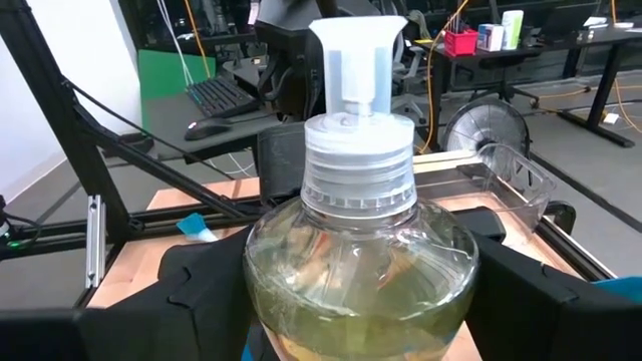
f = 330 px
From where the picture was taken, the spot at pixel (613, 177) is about 2.098m away.
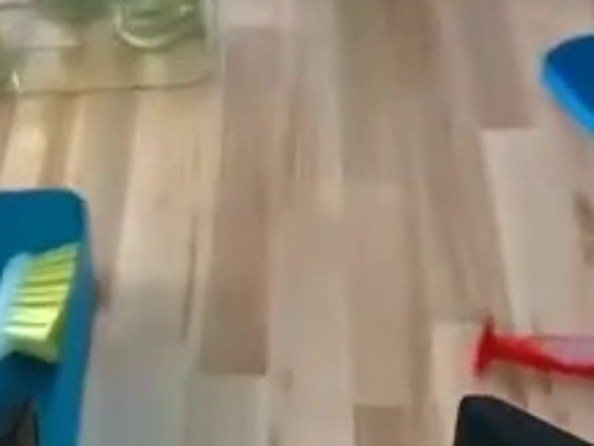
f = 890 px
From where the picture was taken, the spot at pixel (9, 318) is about 0.468m away.
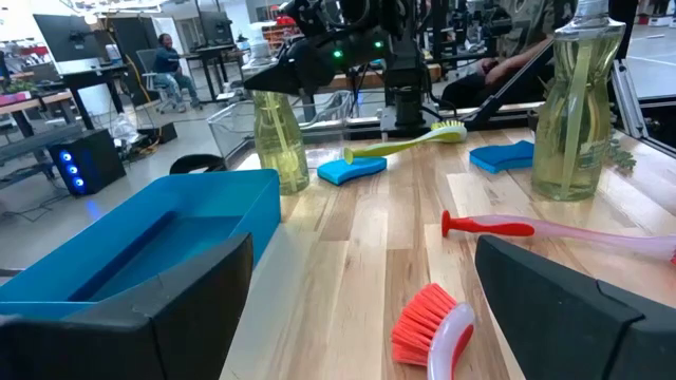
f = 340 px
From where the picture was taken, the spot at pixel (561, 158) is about 0.413m away.
